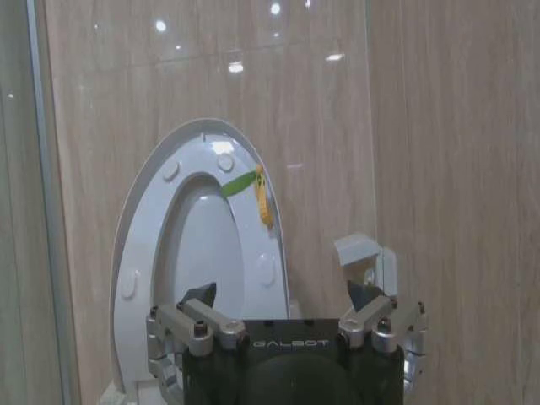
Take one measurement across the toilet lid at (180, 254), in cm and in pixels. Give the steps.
Real size ≈ 38.4 cm
Edge pixels: (112, 262), (282, 243)
Apparent size = √((282 − 112)² + (262 − 243)²) = 171 px
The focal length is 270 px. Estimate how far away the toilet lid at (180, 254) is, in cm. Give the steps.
Depth = focal length × real size ÷ apparent size = 270 × 38.4 ÷ 171 = 60.6 cm
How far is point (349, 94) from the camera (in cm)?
88.6
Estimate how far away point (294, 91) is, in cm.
89.6
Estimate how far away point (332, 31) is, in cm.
88.3
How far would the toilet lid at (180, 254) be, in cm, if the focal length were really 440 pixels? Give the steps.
Depth = focal length × real size ÷ apparent size = 440 × 38.4 ÷ 171 = 98.8 cm
